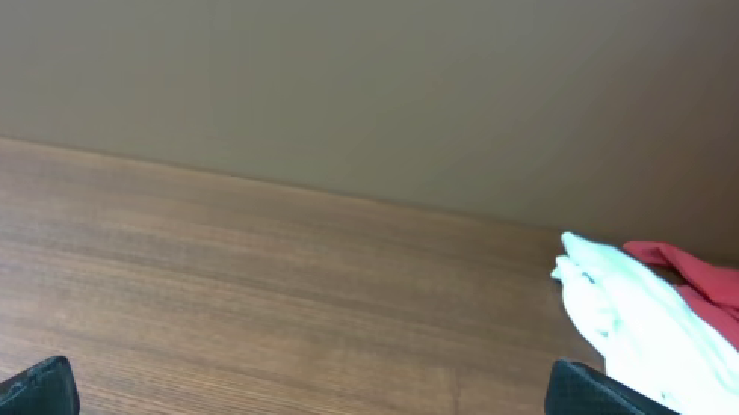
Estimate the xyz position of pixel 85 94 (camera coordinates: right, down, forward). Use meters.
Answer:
(-0.362, -0.145, 0.590)

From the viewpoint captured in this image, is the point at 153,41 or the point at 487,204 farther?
the point at 487,204

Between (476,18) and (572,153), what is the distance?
192 millimetres

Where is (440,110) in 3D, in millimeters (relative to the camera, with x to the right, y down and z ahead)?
(81, -112, 574)

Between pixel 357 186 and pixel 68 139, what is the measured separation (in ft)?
1.288

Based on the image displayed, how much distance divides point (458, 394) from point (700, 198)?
0.432 m

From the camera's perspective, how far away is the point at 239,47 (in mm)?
553

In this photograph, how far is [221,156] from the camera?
61.8 centimetres

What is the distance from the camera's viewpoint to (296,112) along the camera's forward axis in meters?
0.585

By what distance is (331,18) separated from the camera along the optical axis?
53.4 centimetres

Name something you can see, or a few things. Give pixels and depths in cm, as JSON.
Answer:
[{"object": "crumpled white garment", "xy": [668, 341], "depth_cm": 41.0}]

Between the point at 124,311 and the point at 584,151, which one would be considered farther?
the point at 584,151

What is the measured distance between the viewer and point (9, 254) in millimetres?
406

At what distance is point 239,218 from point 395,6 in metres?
0.284

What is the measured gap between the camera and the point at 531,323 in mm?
448

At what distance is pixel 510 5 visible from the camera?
1.700ft

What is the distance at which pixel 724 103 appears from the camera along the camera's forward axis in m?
0.554

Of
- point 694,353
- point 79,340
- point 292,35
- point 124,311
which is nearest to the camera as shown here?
point 79,340
